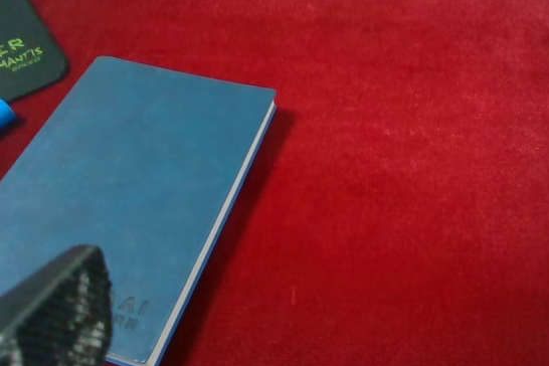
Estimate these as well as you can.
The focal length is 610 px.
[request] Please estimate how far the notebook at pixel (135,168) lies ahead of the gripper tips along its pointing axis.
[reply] 284 mm
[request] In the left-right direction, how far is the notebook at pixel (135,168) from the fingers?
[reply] left: 124 mm
